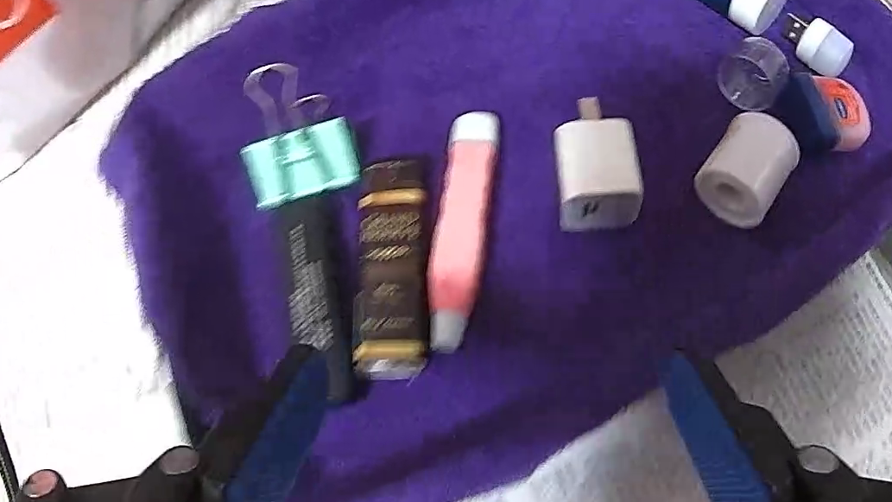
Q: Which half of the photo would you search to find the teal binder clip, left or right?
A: left
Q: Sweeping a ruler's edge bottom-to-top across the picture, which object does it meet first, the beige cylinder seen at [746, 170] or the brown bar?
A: the brown bar
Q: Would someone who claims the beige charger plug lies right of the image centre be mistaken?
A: no
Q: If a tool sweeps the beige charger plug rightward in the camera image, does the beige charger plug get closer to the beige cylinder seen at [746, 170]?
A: yes
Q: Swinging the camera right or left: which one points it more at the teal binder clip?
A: left
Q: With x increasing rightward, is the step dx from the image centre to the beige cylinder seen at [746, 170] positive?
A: yes
